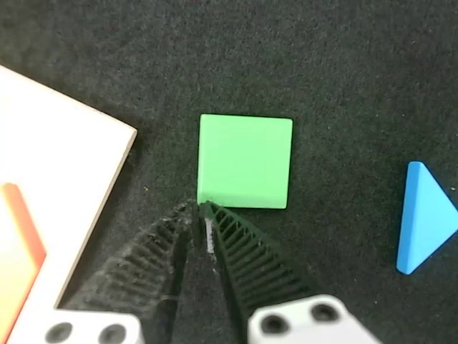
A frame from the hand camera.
camera-to-blue triangle at (422,219) distance (m) = 0.14
the green square at (246,160) span across (m) = 0.04
